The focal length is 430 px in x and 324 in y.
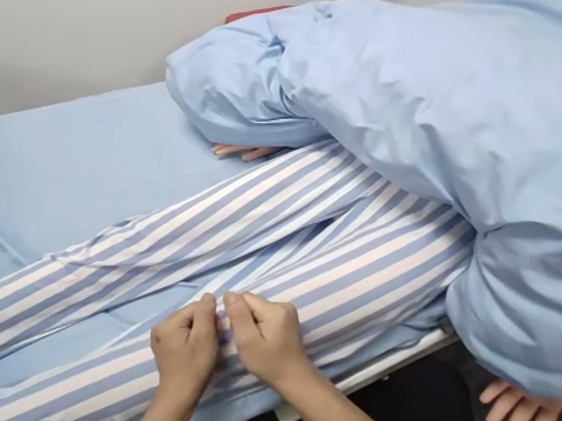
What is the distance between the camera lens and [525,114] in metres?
0.375

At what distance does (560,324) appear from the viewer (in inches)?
15.58

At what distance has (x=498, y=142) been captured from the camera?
1.246 feet

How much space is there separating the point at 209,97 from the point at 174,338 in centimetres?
47.8

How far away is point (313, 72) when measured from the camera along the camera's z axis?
52.7 cm

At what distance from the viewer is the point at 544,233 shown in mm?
366

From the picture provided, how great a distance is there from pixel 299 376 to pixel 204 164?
570 millimetres

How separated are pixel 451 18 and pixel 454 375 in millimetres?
666

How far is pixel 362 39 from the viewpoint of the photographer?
1.640ft

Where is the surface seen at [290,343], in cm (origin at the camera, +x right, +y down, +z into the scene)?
(1.0, 15.1, 40.1)

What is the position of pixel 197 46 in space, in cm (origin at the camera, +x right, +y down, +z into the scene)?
(-14.2, -37.1, 69.2)

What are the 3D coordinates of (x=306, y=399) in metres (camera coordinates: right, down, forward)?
(0.022, 0.201, 0.380)

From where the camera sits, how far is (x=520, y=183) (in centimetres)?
36.9

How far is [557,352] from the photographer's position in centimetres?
41.7

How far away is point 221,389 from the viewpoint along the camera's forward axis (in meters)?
0.509
